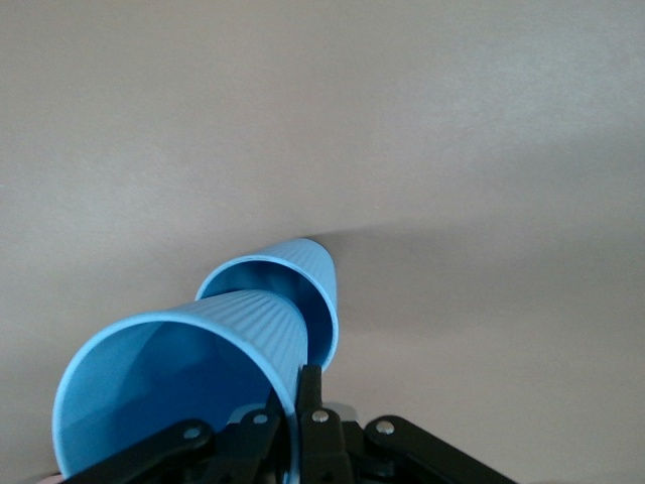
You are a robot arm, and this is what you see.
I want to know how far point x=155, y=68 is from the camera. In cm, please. 30.0
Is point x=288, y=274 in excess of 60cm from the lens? no
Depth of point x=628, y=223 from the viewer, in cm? 28.7
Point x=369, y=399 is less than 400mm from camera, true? yes
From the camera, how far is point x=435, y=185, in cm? 29.6
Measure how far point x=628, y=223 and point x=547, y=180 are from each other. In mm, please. 68
